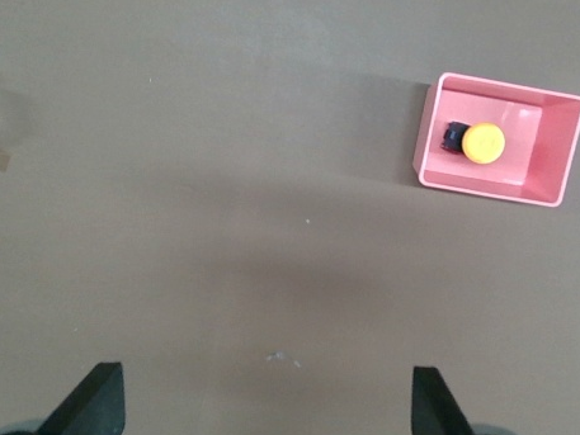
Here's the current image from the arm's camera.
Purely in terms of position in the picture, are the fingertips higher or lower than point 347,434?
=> Higher
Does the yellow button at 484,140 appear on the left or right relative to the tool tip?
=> Right
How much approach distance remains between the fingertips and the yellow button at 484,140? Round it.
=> 12 in
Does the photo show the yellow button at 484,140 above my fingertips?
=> Yes
